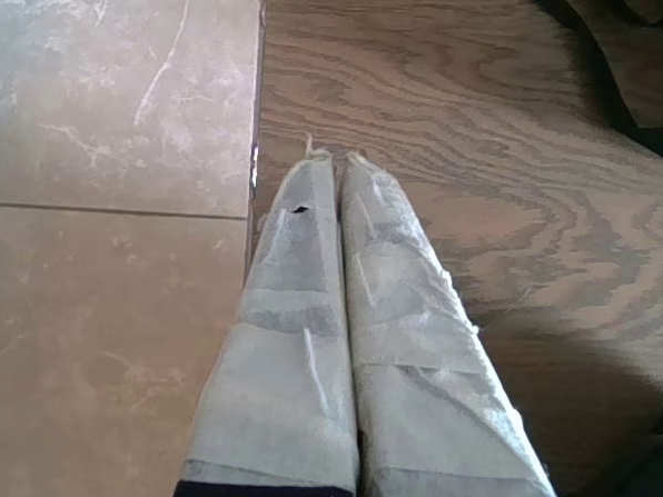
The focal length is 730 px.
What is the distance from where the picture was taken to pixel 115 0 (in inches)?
23.51

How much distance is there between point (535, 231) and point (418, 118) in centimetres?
13.8

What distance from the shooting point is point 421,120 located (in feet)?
2.02

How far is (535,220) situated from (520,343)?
0.10 m

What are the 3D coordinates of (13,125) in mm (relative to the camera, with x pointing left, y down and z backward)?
(273, -106, -591)

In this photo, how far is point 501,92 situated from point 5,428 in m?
0.51

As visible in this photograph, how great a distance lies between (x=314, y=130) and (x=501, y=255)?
191 mm

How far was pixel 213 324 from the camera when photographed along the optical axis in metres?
0.60

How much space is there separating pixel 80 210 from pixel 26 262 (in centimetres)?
6.4

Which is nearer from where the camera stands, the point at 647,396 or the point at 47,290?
the point at 47,290

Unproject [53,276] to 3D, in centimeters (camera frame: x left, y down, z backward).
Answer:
(23.6, 2.4, -59.4)

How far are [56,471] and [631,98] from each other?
580 mm

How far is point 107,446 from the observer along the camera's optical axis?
1.955 ft

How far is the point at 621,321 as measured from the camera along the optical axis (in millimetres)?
631

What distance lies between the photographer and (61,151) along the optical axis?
59.5cm

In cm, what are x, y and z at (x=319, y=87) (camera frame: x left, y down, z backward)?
(1.0, -13.8, -61.1)

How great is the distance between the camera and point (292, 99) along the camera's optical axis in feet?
2.00

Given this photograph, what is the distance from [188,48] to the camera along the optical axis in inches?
23.71

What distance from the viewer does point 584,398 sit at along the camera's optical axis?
24.84 inches
